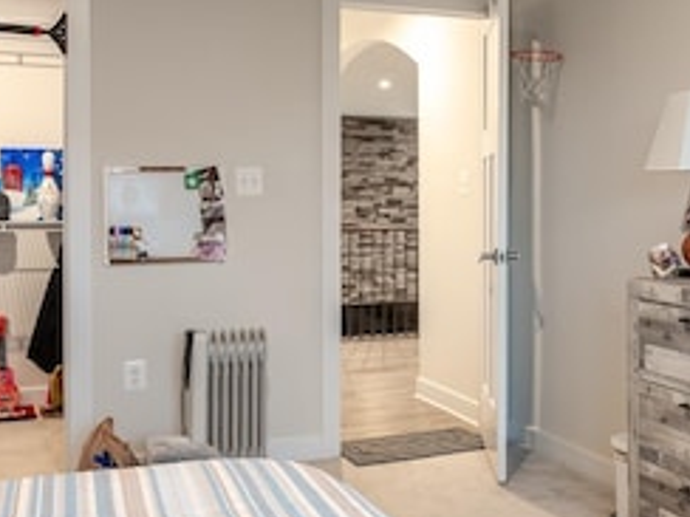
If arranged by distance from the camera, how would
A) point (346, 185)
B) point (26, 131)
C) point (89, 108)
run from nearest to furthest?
point (89, 108) → point (26, 131) → point (346, 185)

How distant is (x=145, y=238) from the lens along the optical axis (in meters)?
3.85

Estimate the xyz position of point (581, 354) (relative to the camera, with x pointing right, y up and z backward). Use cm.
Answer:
(103, -41, -387)

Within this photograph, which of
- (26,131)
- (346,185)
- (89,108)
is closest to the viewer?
(89,108)

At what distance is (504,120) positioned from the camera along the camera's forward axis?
12.2 feet

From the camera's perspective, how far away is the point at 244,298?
401 cm

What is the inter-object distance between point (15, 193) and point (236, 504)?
178 inches

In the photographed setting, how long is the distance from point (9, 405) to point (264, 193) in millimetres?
2249

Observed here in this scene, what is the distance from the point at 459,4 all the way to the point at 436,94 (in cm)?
81

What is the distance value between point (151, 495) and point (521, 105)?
3043 mm

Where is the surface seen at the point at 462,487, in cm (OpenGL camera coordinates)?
(50, -94, -375)

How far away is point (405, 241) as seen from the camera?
27.7 feet

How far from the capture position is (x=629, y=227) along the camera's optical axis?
349 cm

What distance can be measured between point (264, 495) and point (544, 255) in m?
2.77

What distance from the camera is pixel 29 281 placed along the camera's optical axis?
5685mm

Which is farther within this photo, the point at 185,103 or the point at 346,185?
the point at 346,185

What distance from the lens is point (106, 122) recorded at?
3.75 meters

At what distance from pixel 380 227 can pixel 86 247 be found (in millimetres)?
4883

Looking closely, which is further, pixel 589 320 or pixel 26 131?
pixel 26 131

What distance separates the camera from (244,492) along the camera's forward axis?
5.30 feet

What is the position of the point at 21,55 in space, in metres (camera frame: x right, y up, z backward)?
(-1.99, 1.28, -5.68)

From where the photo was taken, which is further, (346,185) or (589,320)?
(346,185)

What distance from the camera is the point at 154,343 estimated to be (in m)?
3.90
